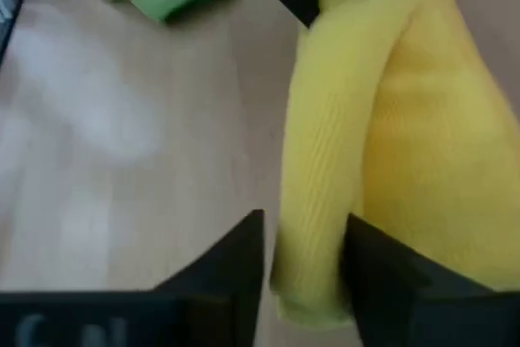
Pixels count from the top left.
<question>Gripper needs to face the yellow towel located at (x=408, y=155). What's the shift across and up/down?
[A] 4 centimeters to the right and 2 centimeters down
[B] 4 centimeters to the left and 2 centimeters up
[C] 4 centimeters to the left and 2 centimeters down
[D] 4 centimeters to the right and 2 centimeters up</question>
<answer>[D]</answer>
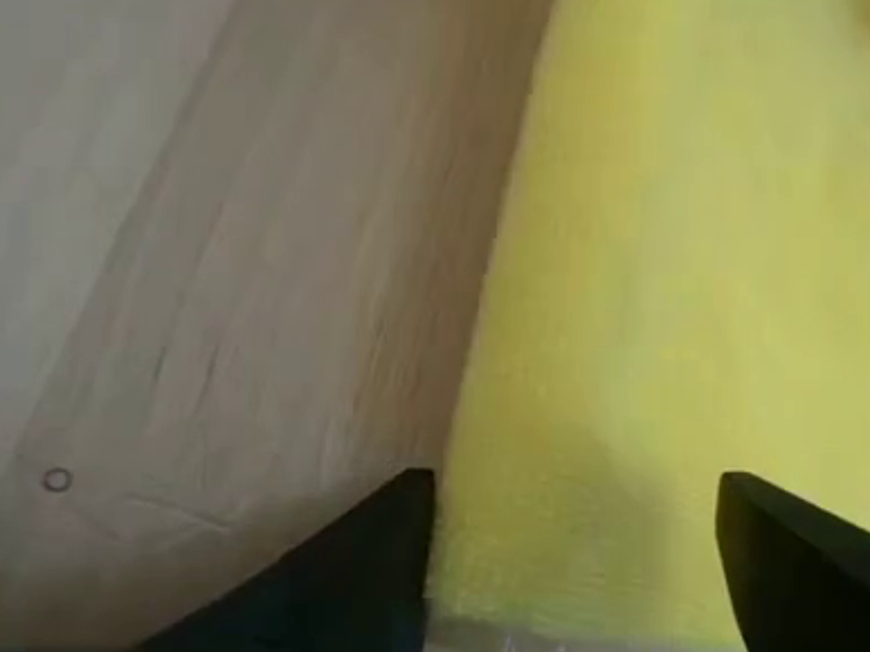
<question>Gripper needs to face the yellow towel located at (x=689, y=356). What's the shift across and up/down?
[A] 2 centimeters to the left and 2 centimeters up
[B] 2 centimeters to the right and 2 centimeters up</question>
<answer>[B]</answer>
